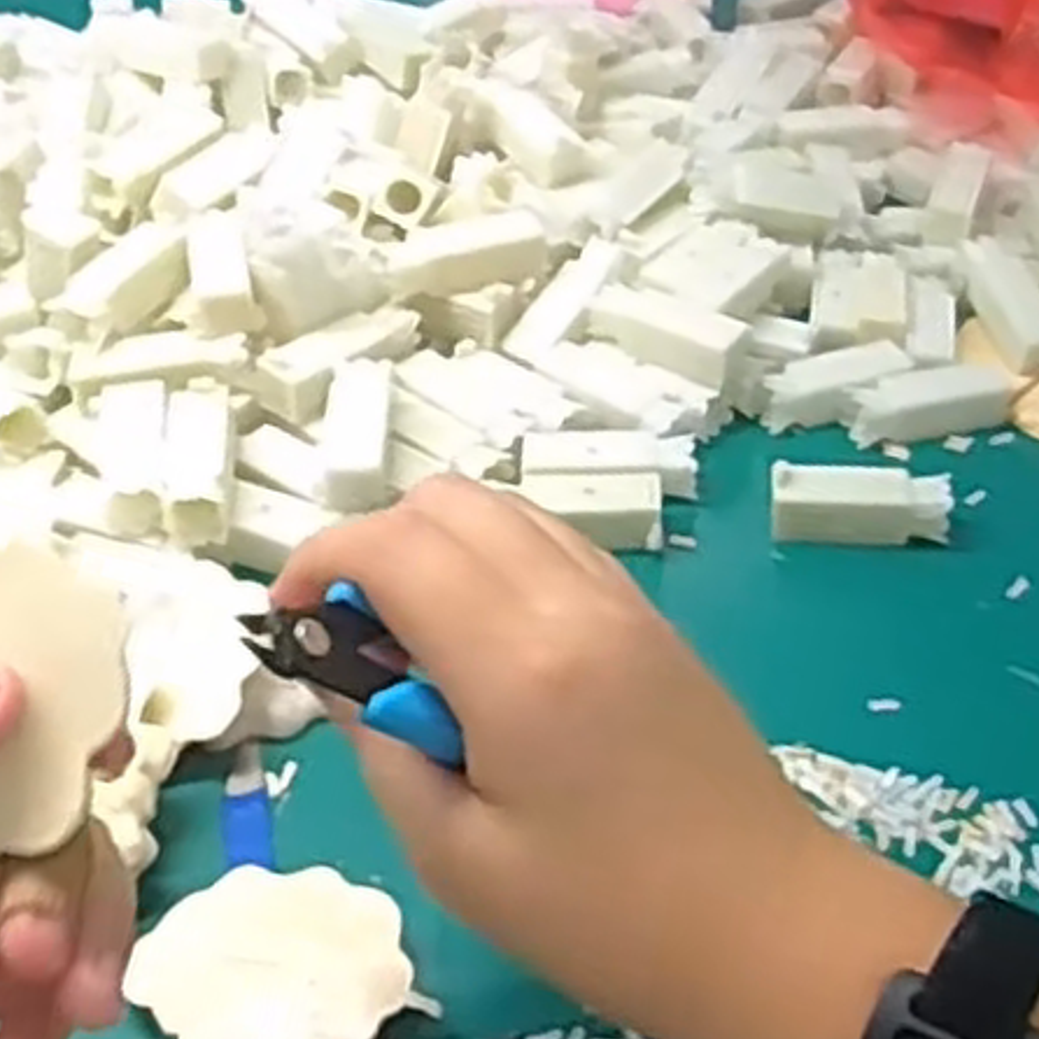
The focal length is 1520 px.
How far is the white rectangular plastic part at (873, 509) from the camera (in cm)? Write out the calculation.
Endpoints: (770, 500), (953, 508)
True span ≈ 6.3 cm
Apparent span = √((953 - 770)² + (508 - 500)²) = 183 px
Distance = focal length × true span / apparent span = 1520 × 6.3 / 183 = 52.3 cm
